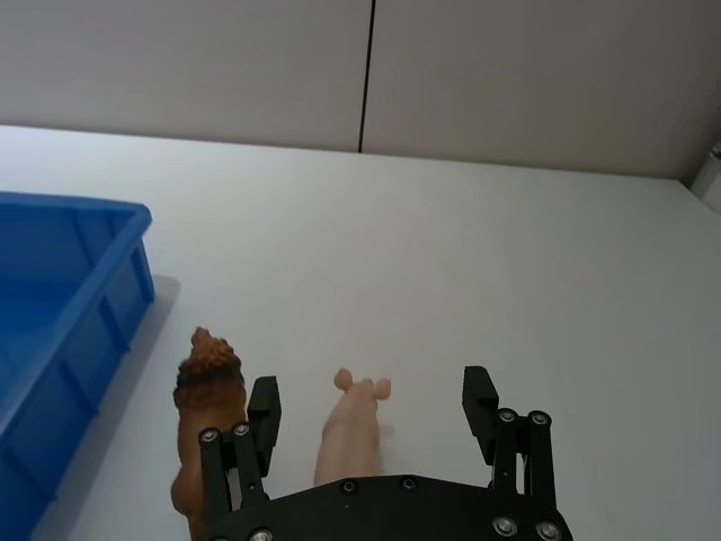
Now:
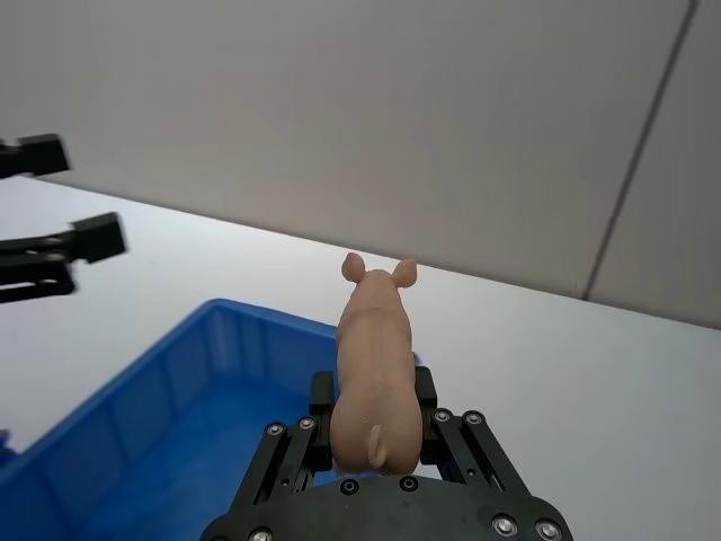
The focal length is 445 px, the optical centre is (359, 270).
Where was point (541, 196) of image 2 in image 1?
[295, 47]
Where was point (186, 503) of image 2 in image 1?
out of view
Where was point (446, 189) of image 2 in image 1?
[198, 49]
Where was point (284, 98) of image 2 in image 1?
out of view
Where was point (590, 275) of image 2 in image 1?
[358, 127]
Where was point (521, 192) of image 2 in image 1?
[274, 44]
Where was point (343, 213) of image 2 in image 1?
[90, 92]
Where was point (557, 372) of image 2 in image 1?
[324, 216]
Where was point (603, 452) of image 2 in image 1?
[359, 272]
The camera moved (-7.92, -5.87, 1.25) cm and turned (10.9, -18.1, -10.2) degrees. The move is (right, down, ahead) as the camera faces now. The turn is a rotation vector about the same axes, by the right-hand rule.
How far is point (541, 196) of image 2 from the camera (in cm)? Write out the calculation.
In image 1: (295, 47)
Lens distortion: small
Without the rotation = (295, 47) rotated by (-10.9, 18.1, 10.2) degrees = (467, 147)
Parallax in x = 467 − 541 = -74 px
Pixels from centre = 467 − 359 = 108 px
Depth = (focal length × move right − pixels from centre × move ahead) ÷ parallax = (445 × (-7.92) − 108 × 1.25) ÷ (-74) = (-3524.4 − 135) ÷ (-74) = -3659.4 ÷ (-74) = 49.5 cm
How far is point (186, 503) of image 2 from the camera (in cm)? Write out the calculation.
In image 1: out of view, so can't triangulate
Depth ≈ 28.8 cm
